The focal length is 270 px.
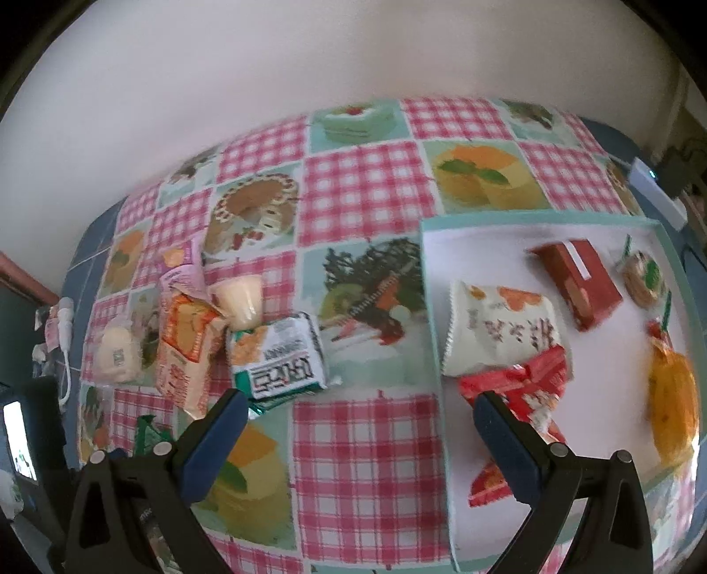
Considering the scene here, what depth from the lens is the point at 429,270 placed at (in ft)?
0.605

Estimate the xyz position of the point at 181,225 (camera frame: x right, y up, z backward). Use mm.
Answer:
(-216, 105, -269)

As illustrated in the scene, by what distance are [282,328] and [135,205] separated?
395mm

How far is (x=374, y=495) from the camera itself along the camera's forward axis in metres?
0.142

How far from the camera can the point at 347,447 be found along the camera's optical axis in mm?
157

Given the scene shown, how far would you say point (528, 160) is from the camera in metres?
0.215

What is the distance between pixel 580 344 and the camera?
146 mm

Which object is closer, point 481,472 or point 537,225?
point 481,472

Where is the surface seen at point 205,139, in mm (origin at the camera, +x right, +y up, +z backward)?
(-245, 276, -320)

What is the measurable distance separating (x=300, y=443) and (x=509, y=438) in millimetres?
134

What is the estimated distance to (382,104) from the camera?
0.266 m

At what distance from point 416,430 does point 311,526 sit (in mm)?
99

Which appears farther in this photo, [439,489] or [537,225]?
[537,225]

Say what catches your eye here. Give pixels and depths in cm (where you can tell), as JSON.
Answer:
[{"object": "orange bag", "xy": [671, 398]}, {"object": "pale cup", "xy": [239, 296], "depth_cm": 17.5}, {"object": "white-orange packet", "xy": [499, 330], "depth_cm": 14.7}, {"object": "red box", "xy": [579, 283], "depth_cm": 13.8}, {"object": "red packet", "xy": [521, 388], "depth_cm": 12.0}, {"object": "round cookie pack", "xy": [640, 277]}]

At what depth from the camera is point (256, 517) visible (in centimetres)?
14.5

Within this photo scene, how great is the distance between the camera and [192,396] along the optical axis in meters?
0.161

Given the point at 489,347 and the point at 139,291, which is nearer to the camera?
the point at 489,347

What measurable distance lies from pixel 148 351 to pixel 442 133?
38.5 centimetres
